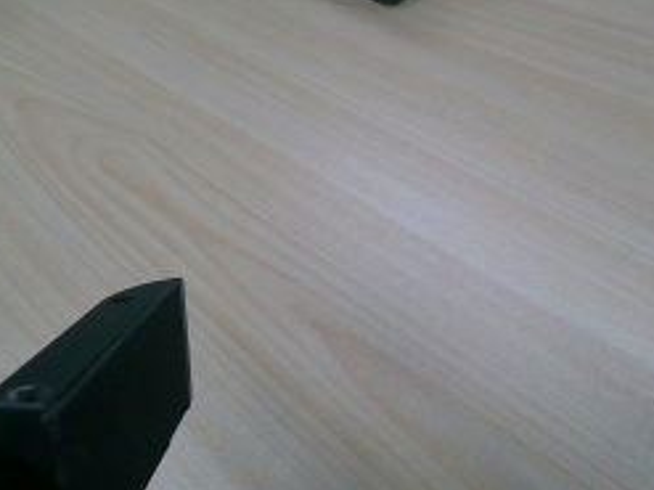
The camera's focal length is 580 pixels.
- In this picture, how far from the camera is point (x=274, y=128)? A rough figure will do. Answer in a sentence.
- Measured from the camera, point (x=274, y=128) is 193 mm away.
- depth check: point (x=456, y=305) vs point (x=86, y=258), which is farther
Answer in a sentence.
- Checking point (x=456, y=305) against point (x=86, y=258), the farther from the camera turns out to be point (x=86, y=258).
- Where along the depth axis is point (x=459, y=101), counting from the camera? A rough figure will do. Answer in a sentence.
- The distance from the camera to point (x=459, y=101) comes out to 189 mm.
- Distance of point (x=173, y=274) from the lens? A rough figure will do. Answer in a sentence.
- Point (x=173, y=274) appears at a camera distance of 164 mm.
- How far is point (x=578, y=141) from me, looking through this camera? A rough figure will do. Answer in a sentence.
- Along the camera's viewing axis, point (x=578, y=141) is 172 mm out.
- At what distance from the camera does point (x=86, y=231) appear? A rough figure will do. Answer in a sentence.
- Point (x=86, y=231) is at a depth of 175 mm.
